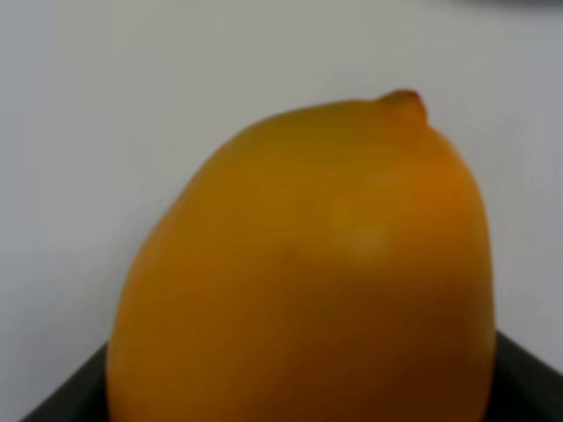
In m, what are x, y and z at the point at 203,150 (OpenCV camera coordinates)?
(-0.026, -0.020, 0.170)

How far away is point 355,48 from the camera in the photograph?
155 mm

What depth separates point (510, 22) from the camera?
0.149 metres

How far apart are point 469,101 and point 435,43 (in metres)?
0.019

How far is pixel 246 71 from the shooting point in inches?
6.31

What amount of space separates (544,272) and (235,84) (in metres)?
0.110

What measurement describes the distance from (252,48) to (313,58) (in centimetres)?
1.8

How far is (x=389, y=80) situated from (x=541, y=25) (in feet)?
0.141

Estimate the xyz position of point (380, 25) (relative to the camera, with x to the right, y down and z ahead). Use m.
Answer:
(0.027, -0.054, 0.153)

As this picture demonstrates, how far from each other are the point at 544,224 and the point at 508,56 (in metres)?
0.051

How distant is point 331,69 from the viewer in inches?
6.22

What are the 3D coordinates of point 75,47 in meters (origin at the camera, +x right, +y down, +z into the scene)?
(-0.065, -0.051, 0.165)

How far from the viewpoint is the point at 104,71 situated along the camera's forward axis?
166 millimetres

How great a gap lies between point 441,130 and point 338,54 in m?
0.037

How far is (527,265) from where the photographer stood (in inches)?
6.47

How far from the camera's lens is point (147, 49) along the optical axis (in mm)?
163

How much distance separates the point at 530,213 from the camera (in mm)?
160

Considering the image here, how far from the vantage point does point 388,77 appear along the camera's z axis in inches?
6.18
